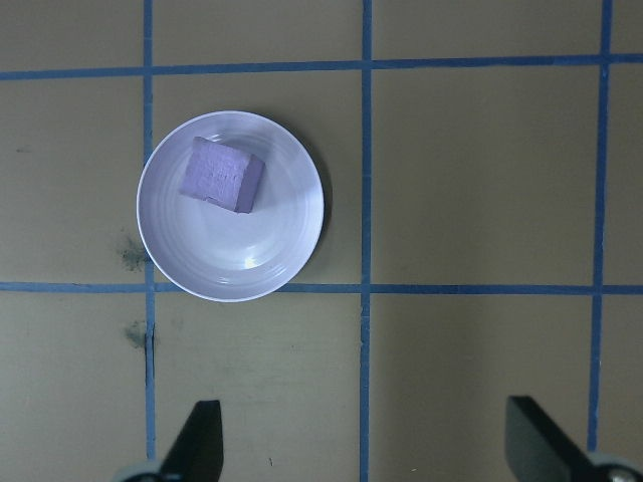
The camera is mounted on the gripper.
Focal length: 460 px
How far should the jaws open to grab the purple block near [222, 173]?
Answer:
7.1 centimeters.
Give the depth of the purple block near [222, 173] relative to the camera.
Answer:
44.7 centimeters.
